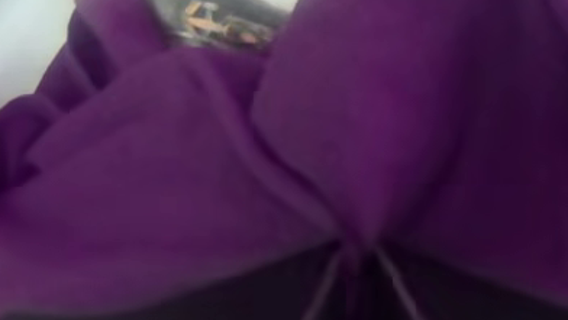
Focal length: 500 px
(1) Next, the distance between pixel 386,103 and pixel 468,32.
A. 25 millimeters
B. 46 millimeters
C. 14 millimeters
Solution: A.
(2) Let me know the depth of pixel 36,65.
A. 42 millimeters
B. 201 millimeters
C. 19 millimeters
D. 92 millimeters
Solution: B.
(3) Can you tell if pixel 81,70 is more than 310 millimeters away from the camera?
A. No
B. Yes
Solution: A.
